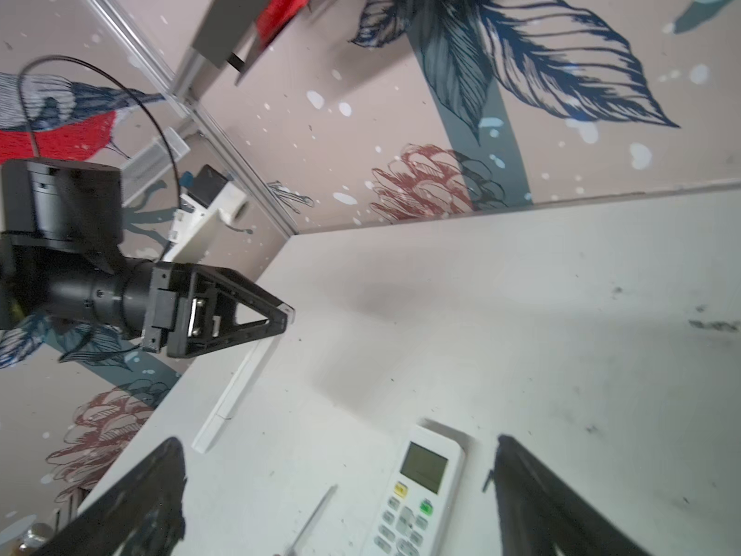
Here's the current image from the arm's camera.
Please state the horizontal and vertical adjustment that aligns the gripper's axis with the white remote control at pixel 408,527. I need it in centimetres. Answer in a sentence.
Aligning the claw with the white remote control at pixel 408,527 in the gripper frame takes 5.5cm right and 19.0cm down.
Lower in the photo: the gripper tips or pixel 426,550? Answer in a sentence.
In the photo, pixel 426,550 appears lower than the gripper tips.
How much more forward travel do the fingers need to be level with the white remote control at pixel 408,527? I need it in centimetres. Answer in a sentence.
Ignoring sideways offset, the white remote control at pixel 408,527 is ahead of the fingertips along the approach axis by 7.3cm.
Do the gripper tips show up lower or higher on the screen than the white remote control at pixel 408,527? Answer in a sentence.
The gripper tips are higher in the image.
